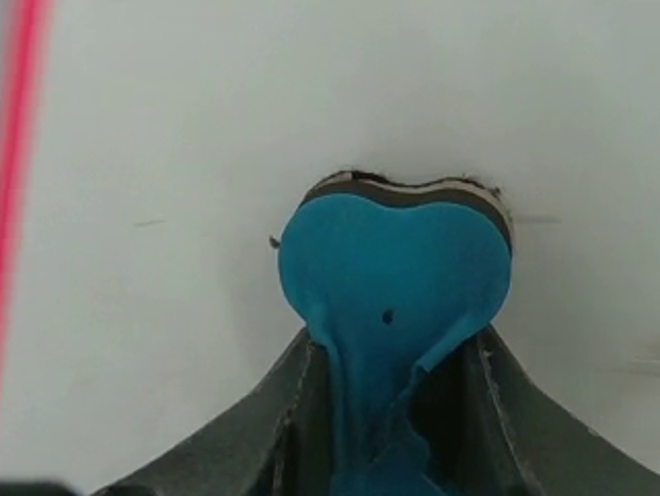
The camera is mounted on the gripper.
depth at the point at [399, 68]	14 cm
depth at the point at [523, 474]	8 cm
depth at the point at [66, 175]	18 cm
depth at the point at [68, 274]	19 cm
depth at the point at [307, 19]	15 cm
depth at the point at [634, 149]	13 cm
